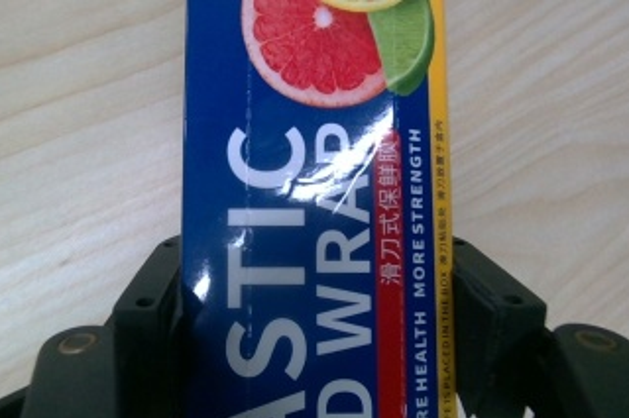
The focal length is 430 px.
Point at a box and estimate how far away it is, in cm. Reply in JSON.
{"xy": [319, 383], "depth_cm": 8.1}
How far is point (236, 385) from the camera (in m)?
0.081
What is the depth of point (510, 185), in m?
0.148
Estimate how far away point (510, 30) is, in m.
0.152
